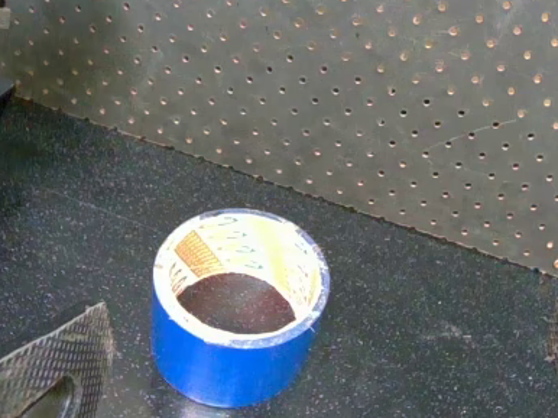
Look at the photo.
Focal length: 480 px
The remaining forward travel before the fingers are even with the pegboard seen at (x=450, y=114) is 24.0 centimeters.
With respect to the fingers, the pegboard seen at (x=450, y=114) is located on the right.
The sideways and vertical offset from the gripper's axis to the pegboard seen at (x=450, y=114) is 7.9 centimeters right and 5.6 centimeters down.
